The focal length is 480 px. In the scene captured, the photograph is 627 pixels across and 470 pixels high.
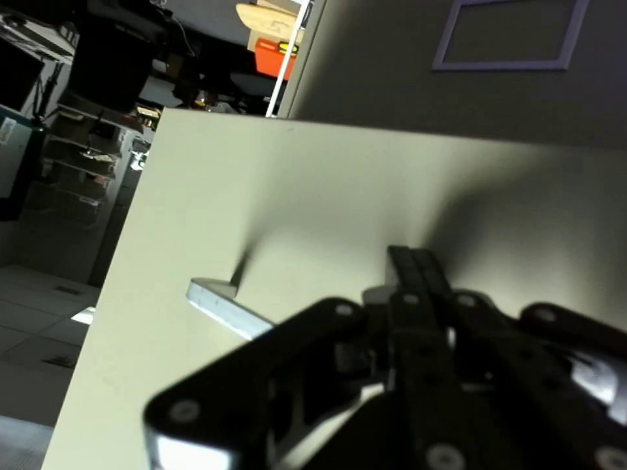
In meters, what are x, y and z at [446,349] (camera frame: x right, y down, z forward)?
(0.027, 0.024, 0.098)

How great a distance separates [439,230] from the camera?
183mm

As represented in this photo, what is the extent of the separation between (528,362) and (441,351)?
17 mm

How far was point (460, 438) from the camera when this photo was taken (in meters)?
0.07

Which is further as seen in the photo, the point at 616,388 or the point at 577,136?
the point at 577,136

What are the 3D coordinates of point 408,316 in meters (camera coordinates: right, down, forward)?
(0.024, 0.020, 0.119)

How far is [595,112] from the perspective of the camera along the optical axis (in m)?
0.25

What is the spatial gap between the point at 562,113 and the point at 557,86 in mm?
17

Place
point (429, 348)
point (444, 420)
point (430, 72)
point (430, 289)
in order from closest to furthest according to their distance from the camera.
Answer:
point (444, 420)
point (429, 348)
point (430, 289)
point (430, 72)

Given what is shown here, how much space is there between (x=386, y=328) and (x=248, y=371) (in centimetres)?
4.1

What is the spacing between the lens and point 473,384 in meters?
0.11

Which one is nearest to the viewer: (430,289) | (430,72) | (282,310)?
(430,289)

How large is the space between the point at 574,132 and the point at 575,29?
63 millimetres

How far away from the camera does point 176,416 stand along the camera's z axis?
0.276 ft

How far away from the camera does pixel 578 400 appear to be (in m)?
0.08

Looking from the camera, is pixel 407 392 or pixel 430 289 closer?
pixel 407 392

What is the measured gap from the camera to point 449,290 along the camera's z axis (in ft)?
0.45

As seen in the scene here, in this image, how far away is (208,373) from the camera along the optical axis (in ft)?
0.32

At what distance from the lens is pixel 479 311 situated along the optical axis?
0.12 metres

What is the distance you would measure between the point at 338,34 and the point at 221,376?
34.8cm

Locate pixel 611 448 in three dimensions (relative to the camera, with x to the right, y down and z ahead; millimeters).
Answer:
(44, 32, 71)

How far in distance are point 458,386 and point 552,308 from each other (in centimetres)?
4.8

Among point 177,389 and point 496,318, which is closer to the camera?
point 177,389
